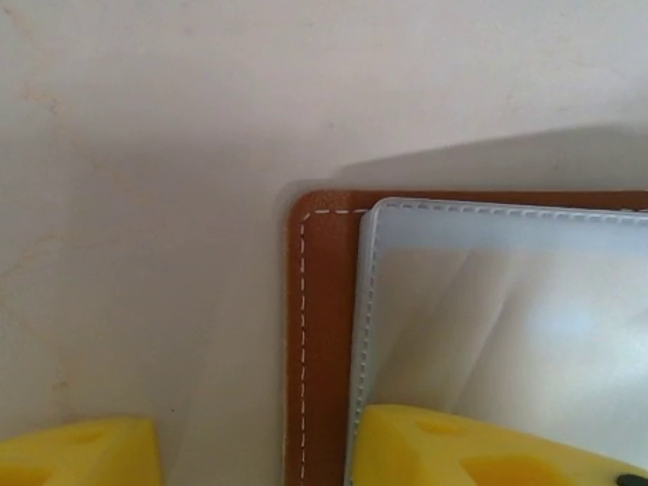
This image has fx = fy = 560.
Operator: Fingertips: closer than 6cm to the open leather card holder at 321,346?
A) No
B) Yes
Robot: B) Yes
